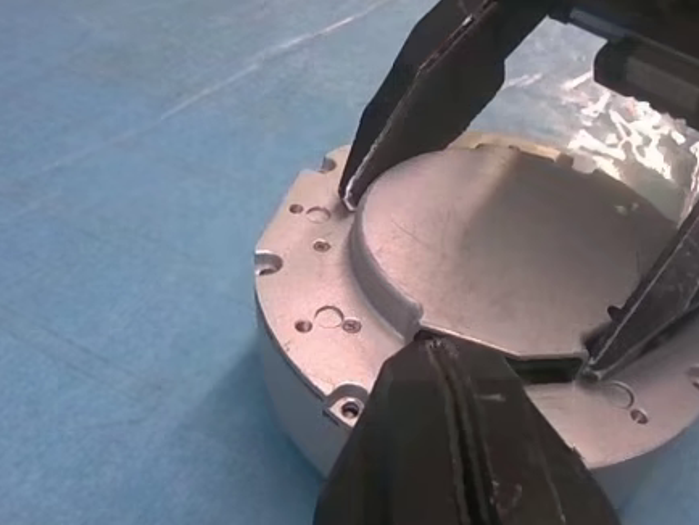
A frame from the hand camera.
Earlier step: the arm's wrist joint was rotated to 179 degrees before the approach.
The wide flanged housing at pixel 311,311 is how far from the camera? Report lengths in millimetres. 114mm
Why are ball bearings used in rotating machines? They reduce friction between moving parts by letting them roll instead of slide.
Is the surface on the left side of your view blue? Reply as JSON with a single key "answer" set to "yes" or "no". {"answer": "yes"}
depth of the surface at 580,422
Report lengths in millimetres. 101mm
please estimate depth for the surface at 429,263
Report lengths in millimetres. 115mm
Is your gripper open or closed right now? Open
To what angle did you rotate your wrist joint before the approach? 179 degrees
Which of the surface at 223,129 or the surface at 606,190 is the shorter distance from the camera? the surface at 606,190
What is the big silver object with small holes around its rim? A round metal housing
